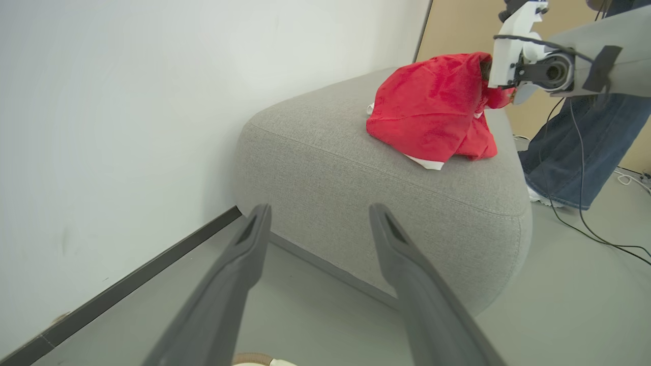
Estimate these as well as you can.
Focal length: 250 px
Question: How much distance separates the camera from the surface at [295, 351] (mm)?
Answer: 455

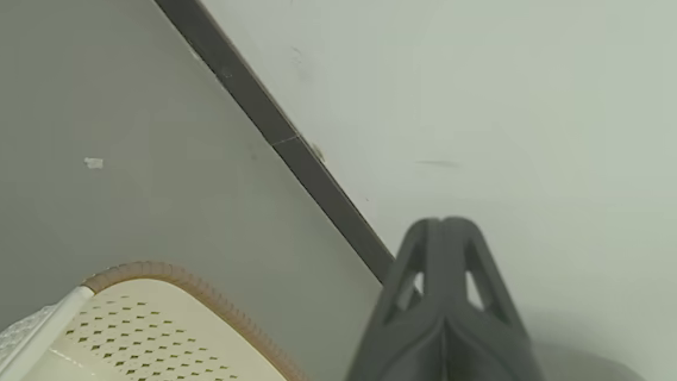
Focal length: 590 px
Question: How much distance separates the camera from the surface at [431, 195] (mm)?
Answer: 719

